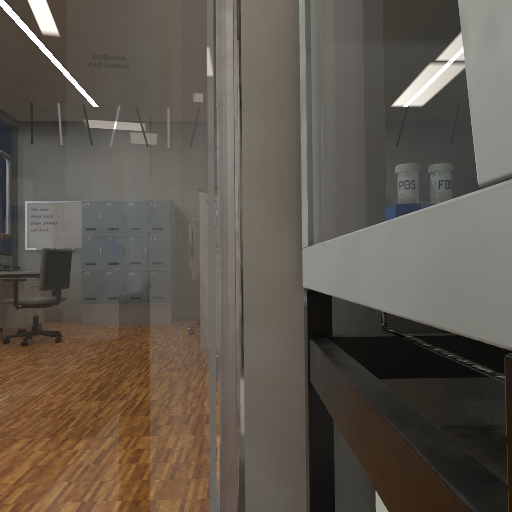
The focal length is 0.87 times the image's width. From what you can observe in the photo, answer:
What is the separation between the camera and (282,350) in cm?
101.4

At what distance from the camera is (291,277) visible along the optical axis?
101.9 centimetres

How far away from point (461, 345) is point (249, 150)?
0.623 meters

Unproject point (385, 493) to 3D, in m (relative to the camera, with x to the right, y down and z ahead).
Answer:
(0.124, 0.227, 0.426)

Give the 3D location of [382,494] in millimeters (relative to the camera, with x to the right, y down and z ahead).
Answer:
(123, 233, 436)

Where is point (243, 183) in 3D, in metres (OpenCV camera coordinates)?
(-0.029, -0.166, 1.023)

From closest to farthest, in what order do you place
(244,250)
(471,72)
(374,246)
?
(471,72) → (374,246) → (244,250)

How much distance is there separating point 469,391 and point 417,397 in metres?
0.121

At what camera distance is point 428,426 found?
0.401 metres

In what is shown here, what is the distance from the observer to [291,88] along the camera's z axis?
1032 millimetres

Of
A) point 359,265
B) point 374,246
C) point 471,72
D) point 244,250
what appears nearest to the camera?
point 471,72

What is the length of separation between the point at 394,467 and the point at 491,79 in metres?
0.327

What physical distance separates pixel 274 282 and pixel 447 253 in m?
0.741

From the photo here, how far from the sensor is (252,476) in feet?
3.295

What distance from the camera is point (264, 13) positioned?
3.396 ft

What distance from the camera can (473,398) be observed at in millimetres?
1023

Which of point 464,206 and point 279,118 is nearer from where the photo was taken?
point 464,206

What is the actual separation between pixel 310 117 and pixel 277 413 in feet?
2.126

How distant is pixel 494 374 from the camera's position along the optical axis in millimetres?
438

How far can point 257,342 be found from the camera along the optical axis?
1.013 m

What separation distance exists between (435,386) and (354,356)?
24.8 centimetres

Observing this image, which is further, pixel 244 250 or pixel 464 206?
pixel 244 250

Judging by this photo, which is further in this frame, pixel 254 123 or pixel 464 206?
pixel 254 123
